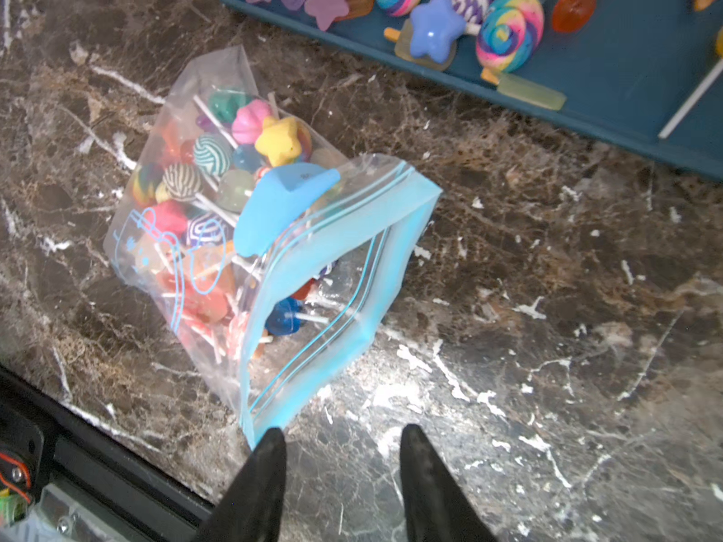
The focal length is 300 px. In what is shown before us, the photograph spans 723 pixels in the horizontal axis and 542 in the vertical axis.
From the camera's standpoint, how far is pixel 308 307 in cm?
17.2

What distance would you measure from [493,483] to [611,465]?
0.174ft

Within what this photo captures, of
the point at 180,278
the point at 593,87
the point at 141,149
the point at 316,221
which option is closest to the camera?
the point at 316,221

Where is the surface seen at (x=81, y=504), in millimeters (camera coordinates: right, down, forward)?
(-212, 164, 215)

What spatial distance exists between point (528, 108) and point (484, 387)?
12.2 centimetres

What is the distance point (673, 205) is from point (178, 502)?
315 millimetres

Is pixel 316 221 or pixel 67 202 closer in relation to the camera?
pixel 316 221

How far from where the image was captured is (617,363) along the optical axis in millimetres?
147

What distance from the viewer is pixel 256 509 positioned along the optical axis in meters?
0.066

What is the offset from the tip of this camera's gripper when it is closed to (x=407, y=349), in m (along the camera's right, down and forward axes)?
(0.030, -0.011, 0.069)

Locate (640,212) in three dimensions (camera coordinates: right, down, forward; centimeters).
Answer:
(12.0, -2.4, 14.0)

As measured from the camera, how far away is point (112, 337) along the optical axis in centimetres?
20.1

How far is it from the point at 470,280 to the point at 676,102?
0.335ft

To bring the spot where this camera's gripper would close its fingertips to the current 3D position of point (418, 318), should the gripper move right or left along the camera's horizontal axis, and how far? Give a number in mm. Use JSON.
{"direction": "right", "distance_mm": 35}

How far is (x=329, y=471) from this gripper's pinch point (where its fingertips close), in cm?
10.3

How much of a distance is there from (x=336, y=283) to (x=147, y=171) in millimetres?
127

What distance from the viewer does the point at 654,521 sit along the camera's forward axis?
5.88 inches

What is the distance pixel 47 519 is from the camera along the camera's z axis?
0.725 feet

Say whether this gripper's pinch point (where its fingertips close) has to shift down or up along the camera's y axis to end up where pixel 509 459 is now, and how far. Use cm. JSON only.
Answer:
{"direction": "down", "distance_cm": 3.8}

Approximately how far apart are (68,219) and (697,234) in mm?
354

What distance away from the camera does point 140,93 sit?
0.596ft

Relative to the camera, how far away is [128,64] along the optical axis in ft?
0.596

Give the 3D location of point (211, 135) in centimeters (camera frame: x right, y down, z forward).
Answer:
(-8.1, -6.8, 15.8)

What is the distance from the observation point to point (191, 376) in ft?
0.627

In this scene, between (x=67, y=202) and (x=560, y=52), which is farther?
(x=67, y=202)

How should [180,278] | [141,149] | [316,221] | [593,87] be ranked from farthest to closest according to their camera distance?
[141,149]
[180,278]
[593,87]
[316,221]
